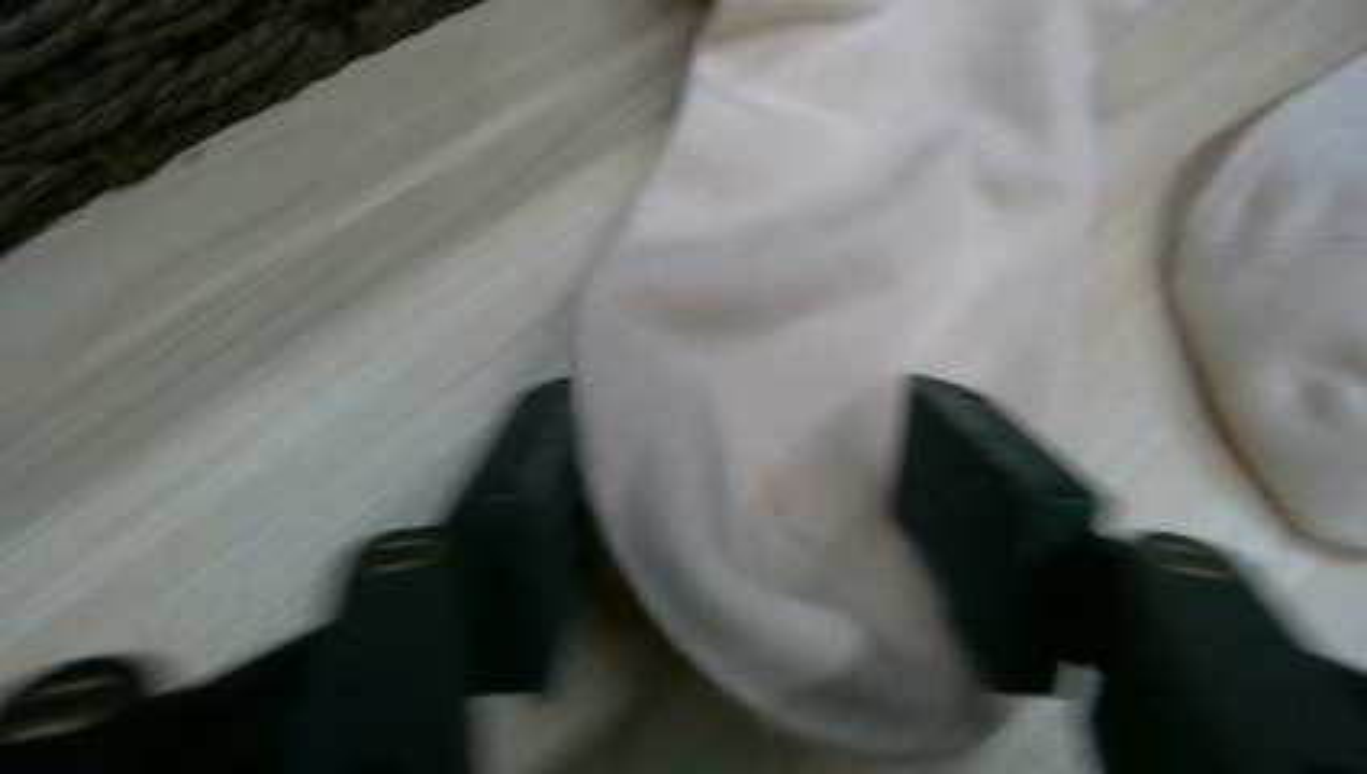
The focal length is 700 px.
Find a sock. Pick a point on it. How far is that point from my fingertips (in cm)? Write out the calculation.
Where the fingertips would meet: pixel (742, 434), depth: about 11.4 cm
Sock: pixel (846, 253), depth: about 11.1 cm
Ahead = object depth - fingertip depth = 11.1 - 11.4 = -0.3 cm
Right of the fingertips: about 1.6 cm
Down from the fingertips: about -2.9 cm
Total distance = sqrt(ahead^2 + right^2 + down^2) = sqrt((-0.3)^2 + 1.6^2 + (-2.9)^2) = 3.3 cm
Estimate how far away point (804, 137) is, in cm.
12.6
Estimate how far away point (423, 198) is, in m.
0.133
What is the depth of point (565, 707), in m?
0.103
